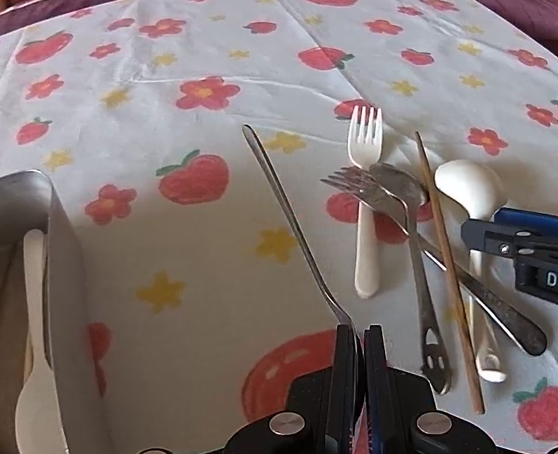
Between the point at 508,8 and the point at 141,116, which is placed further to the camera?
the point at 508,8

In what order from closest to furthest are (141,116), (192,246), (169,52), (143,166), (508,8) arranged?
(192,246), (143,166), (141,116), (169,52), (508,8)

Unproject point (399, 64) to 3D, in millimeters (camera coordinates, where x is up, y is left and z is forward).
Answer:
(164, -116, 399)

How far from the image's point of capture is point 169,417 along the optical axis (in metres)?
0.186

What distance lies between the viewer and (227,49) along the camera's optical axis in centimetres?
41.3

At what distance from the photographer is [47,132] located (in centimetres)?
33.2

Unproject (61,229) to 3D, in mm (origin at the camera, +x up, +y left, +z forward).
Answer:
(-1, 117, 209)

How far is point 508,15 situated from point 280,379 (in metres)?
0.949

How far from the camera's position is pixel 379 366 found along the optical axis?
9.7 centimetres

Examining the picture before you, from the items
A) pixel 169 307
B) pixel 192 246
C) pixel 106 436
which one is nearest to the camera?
pixel 106 436

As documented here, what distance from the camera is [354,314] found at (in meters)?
0.222

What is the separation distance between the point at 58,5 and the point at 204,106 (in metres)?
0.838

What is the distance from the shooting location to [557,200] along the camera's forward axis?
0.276 metres

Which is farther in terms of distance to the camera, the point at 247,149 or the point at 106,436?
the point at 247,149

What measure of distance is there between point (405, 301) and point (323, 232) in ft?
0.213

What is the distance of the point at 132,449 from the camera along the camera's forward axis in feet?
0.576

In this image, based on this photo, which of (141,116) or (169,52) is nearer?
(141,116)

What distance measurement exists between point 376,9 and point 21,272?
0.495 m

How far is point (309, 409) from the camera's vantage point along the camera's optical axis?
0.284 feet

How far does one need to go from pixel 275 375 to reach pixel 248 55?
12.44 inches

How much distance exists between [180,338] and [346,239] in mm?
112

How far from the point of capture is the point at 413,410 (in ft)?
0.267

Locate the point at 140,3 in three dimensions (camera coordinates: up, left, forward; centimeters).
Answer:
(30.5, 20.5, 52.1)
